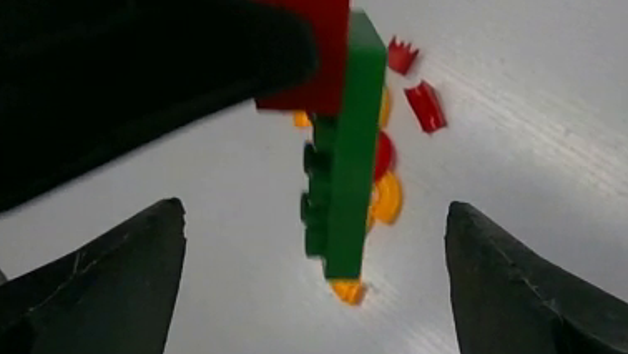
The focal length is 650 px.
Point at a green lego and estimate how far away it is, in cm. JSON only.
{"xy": [339, 157], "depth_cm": 15.8}
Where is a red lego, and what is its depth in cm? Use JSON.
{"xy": [424, 98], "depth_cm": 45.6}
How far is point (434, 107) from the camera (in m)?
0.45
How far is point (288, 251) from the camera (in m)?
0.50
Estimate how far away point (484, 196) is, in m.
0.43
